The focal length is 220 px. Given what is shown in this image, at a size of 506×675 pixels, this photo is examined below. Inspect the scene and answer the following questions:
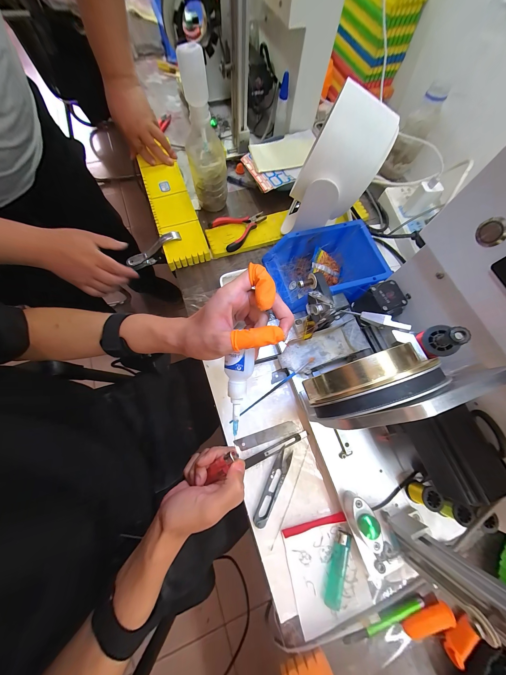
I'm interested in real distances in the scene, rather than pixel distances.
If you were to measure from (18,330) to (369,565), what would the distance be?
52.9 centimetres

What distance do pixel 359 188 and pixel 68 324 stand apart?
0.434 m

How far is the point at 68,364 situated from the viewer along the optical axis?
417 mm

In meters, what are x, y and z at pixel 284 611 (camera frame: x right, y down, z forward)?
(0.039, 0.345, 0.277)

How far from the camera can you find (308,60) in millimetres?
385

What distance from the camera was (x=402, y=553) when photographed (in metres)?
0.278

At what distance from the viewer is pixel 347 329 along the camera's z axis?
1.161 ft

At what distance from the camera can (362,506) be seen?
0.899 feet

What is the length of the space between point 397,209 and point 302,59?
313mm

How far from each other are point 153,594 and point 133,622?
0.023 metres

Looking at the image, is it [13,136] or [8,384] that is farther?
[13,136]

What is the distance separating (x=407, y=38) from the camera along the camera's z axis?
17.63 inches

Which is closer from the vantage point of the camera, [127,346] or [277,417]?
[127,346]

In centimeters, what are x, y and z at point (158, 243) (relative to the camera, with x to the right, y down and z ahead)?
(-18.0, -17.9, 41.9)

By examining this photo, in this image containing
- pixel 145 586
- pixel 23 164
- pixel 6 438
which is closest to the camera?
pixel 145 586

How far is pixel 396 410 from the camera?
164 millimetres

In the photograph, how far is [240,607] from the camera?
30.16 inches

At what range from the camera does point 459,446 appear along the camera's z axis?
25.5 centimetres

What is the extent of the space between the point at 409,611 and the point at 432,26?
3.003 feet

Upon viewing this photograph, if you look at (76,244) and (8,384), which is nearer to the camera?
(8,384)

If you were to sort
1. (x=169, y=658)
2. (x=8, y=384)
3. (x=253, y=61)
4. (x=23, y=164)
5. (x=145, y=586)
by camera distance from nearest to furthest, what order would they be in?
(x=145, y=586) → (x=8, y=384) → (x=23, y=164) → (x=253, y=61) → (x=169, y=658)

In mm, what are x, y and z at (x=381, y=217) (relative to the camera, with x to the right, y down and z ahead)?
(281, -263, 480)

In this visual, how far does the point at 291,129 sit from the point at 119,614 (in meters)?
0.809
